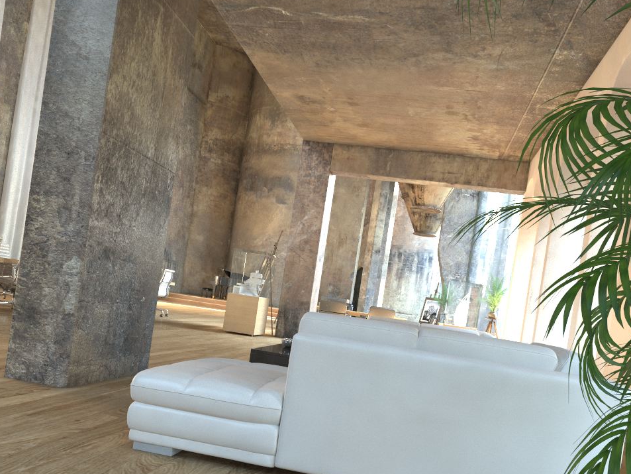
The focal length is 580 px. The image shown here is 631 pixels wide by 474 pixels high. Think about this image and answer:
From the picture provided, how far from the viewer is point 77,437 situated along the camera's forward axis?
8.40 ft

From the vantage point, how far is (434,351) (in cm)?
243

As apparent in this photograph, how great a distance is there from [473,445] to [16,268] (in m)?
7.48

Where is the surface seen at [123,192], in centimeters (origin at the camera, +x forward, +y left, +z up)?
(410, 132, 30)

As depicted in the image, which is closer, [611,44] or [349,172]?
[611,44]

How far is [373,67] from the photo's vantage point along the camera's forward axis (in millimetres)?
7811

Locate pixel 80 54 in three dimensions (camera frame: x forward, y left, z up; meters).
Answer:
(3.88, 1.49, 1.14)

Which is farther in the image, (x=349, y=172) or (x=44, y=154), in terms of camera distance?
(x=349, y=172)

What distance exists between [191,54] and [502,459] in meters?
4.01

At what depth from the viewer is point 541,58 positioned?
6836 mm

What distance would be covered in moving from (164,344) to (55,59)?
3.92m

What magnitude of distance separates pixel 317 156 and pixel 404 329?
30.5 feet

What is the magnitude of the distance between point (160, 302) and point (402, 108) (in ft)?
45.3

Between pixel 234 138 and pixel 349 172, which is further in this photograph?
pixel 234 138

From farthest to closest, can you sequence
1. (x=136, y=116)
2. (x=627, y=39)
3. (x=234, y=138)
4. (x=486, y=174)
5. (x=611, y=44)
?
(x=234, y=138), (x=486, y=174), (x=611, y=44), (x=627, y=39), (x=136, y=116)

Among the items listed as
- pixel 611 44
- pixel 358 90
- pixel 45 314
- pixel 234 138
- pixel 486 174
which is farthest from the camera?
pixel 234 138

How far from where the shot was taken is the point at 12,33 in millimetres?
15021

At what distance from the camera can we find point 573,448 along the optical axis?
2162mm

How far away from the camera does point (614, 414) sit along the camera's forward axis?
43.9 inches

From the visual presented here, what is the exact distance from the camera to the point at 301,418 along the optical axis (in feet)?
7.76

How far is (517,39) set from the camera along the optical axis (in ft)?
21.4

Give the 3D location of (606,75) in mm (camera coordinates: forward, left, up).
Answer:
(6314, -3040, 1667)

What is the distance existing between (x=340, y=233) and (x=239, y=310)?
8296 millimetres
